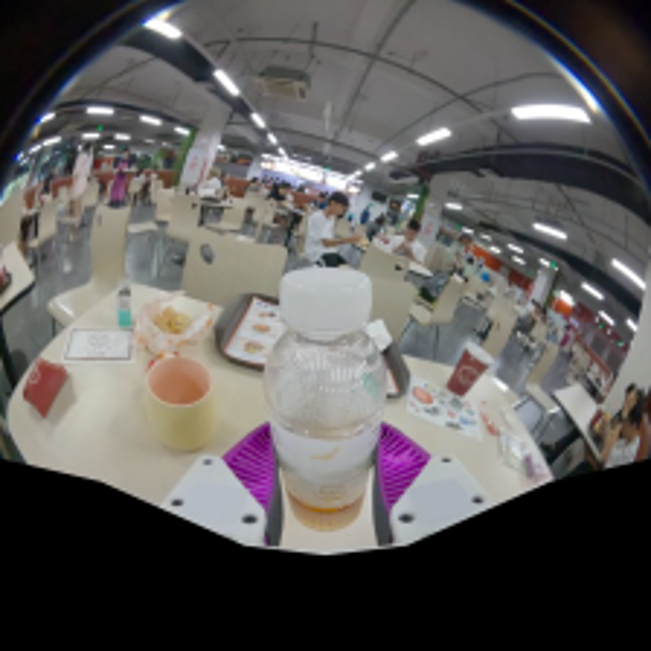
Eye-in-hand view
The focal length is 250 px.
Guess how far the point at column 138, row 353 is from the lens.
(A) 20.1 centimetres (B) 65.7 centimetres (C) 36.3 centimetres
(C)
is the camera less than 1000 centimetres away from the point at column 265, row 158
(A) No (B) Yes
(B)
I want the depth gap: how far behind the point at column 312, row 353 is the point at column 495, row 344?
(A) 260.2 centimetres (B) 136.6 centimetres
(B)
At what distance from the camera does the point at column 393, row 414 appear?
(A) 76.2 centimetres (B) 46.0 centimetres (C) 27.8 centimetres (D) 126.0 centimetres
(B)
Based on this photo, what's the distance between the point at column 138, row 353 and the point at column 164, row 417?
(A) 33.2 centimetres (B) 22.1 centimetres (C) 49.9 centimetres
(B)
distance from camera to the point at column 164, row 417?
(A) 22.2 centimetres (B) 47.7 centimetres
(A)
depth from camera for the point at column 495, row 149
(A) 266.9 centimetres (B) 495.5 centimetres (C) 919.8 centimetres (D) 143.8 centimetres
(A)
